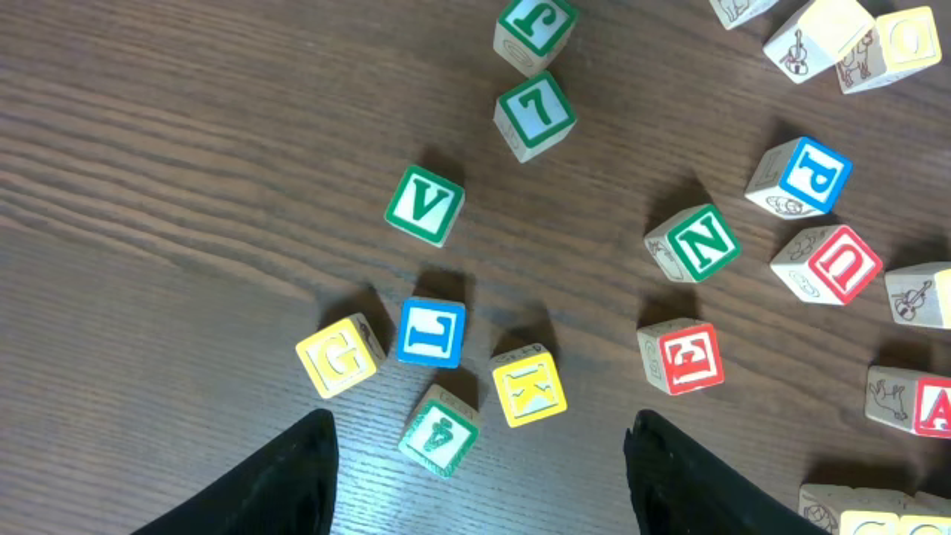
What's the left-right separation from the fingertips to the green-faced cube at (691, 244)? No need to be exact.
4 inches right.
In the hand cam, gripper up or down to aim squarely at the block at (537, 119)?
Up.
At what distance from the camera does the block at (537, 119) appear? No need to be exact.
Approximately 9 inches.
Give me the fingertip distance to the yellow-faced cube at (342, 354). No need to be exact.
Approximately 6 inches.
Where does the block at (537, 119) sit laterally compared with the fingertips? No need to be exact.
1 inch right.
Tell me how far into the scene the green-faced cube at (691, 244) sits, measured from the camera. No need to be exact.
Approximately 9 inches.
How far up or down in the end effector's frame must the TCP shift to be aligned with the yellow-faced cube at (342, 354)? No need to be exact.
It's 3 inches down in the gripper's frame.
